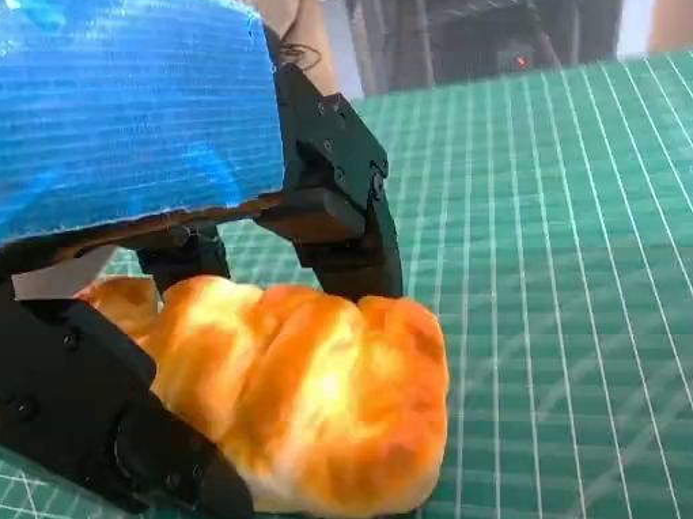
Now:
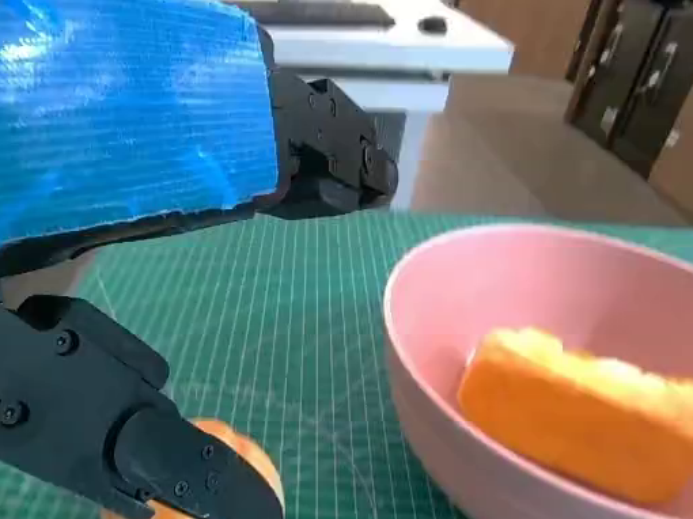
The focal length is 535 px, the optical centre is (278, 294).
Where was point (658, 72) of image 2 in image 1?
out of view
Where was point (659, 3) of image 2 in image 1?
out of view
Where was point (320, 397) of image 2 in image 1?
[507, 517]
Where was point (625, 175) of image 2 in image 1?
out of view
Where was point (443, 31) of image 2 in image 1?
out of view
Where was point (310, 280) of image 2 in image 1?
[480, 215]
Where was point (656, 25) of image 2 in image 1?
out of view
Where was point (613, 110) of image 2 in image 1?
out of view
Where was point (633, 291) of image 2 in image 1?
out of view
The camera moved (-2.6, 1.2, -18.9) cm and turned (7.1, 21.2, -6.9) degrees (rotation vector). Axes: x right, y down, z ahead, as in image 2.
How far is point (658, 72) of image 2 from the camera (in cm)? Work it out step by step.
Match in image 1: out of view, so can't triangulate
Depth by eye ~ 222.8 cm
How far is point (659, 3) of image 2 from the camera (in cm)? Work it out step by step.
Match in image 1: out of view, so can't triangulate
Depth by eye ~ 226.9 cm
